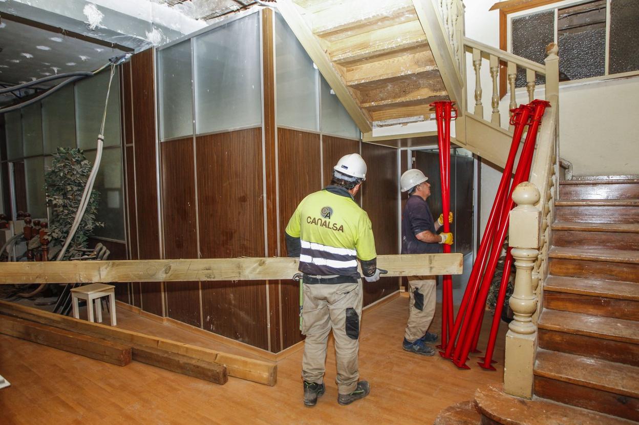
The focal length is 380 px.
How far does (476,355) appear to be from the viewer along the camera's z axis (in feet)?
10.3

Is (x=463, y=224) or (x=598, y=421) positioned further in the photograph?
(x=463, y=224)

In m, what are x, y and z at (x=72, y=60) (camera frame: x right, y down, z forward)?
(-3.17, -1.95, 4.94)

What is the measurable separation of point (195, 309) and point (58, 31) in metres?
3.28

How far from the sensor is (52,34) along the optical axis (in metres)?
4.17

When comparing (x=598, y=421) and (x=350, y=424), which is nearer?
(x=598, y=421)

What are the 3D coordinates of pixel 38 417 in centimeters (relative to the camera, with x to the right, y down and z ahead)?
(-173, 127, 237)

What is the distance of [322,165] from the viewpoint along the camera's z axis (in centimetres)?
358

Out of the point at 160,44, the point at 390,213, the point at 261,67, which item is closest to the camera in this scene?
the point at 261,67

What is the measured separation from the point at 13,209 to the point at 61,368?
214 inches

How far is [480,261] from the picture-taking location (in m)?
2.89

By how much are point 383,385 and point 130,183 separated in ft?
11.5

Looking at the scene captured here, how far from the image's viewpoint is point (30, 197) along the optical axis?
648cm

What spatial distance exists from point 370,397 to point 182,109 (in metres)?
3.03

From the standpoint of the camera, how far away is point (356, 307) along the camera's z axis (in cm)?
242

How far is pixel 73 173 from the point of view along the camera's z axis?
4.64 metres

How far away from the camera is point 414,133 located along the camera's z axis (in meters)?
3.71

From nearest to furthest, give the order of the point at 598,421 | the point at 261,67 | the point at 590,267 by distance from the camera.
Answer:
1. the point at 598,421
2. the point at 590,267
3. the point at 261,67

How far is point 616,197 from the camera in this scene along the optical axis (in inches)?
118

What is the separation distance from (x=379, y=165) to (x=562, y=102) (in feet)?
6.97

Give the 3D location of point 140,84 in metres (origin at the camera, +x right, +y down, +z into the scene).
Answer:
(-1.92, -1.37, 4.12)

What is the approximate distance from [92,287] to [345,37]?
3.53m

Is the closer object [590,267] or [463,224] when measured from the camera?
[590,267]
